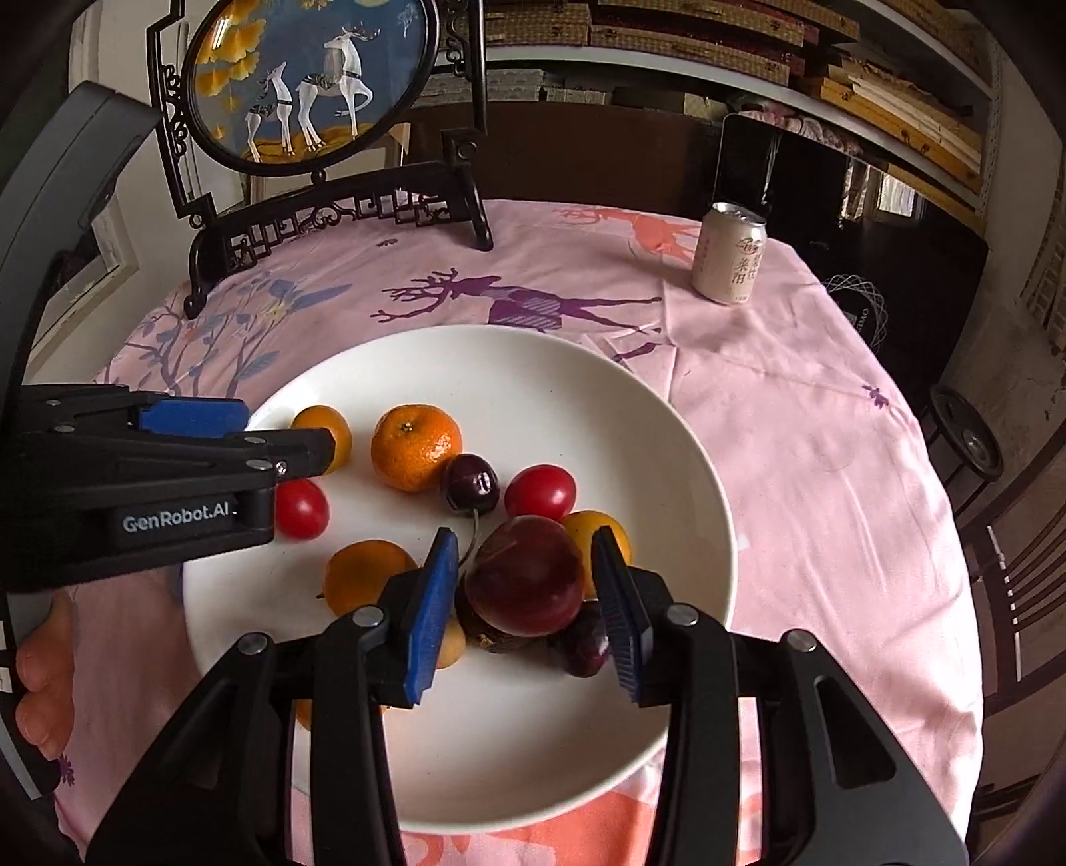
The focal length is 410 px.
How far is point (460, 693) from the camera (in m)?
0.14
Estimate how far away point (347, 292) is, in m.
0.35
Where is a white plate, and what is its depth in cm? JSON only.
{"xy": [508, 741], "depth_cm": 12.4}
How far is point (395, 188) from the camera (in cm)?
40.4
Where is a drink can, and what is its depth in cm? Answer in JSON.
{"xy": [731, 244], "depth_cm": 30.4}
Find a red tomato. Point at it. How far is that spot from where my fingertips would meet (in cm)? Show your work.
Where the fingertips would meet: at (530, 548), depth ≈ 12.9 cm
Red tomato: at (545, 491), depth ≈ 17.4 cm
Forward = object depth - fingertip depth = 17.4 - 12.9 = 4.5 cm
Right of the fingertips ≈ 0.7 cm
Down from the fingertips ≈ -1.2 cm
Straight-line distance = sqrt(forward^2 + right^2 + down^2) = sqrt(4.5^2 + 0.7^2 + (-1.2)^2) = 4.7 cm
